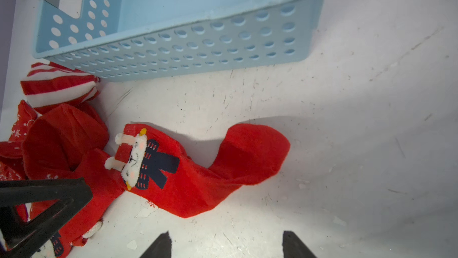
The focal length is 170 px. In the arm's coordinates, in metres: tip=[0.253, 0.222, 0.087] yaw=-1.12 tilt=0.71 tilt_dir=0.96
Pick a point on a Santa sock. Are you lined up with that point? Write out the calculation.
Santa sock: pixel (153, 168)
Spot straight below the gripper: (255, 213)
Offset right in the picture ≈ -0.121 m
Offset up in the picture ≈ 0.040 m
Picture right, in the arm's axes = (cos(yaw), sin(yaw)) = (cos(-1.12), sin(-1.12)) = (0.436, -0.900)
Picture up, in the arm's axes = (-sin(yaw), cos(yaw)) = (0.900, 0.436)
Move = offset right × picture right + offset up × picture up = -0.121 × (0.436, -0.900) + 0.040 × (0.900, 0.436) = (-0.017, 0.126) m
Target = tip + move = (0.253, 0.222) + (-0.017, 0.126) = (0.236, 0.348) m
Length of the move = √((-0.017)² + 0.126²) = 0.127 m
Lined up (within 0.02 m)? 0.127 ≥ 0.02, so no
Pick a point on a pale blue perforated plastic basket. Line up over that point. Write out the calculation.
Pale blue perforated plastic basket: pixel (131, 38)
Spot straight below the gripper: (255, 213)
Offset right in the picture ≈ -0.082 m
Offset up in the picture ≈ 0.136 m
Picture right, in the arm's axes = (cos(yaw), sin(yaw)) = (cos(-1.12), sin(-1.12)) = (0.436, -0.900)
Picture up, in the arm's axes = (-sin(yaw), cos(yaw)) = (0.900, 0.436)
Move = offset right × picture right + offset up × picture up = -0.082 × (0.436, -0.900) + 0.136 × (0.900, 0.436) = (0.087, 0.133) m
Target = tip + move = (0.253, 0.222) + (0.087, 0.133) = (0.340, 0.355) m
Length of the move = √(0.087² + 0.133²) = 0.159 m
Already lined up (within 0.02 m)? 0.159 ≥ 0.02, so no
